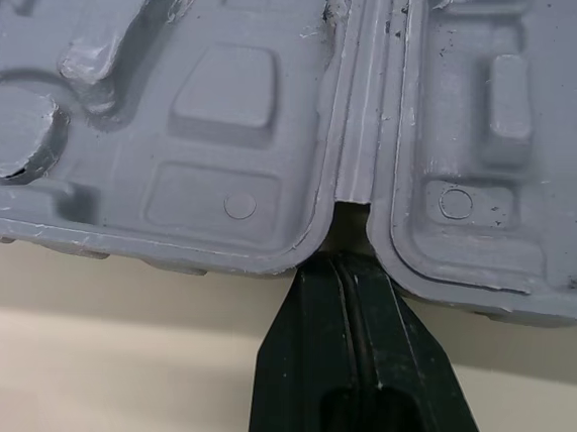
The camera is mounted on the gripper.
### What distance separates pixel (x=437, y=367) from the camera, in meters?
0.059 meters

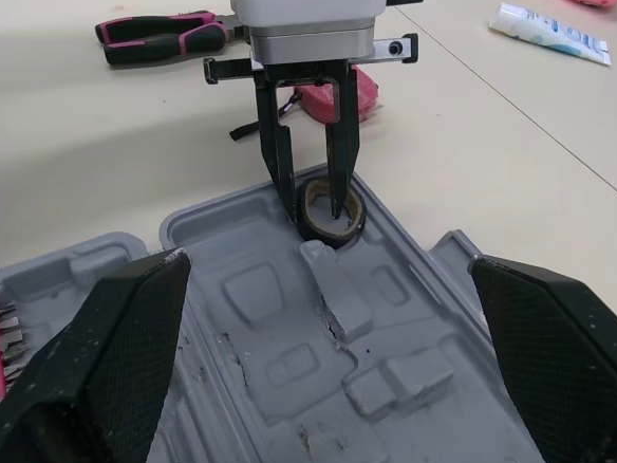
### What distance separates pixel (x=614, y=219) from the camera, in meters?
0.285 meters

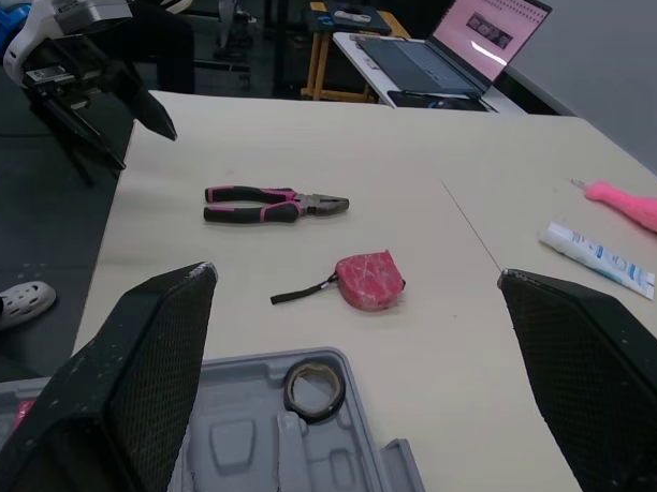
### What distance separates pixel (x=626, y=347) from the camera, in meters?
0.064 meters

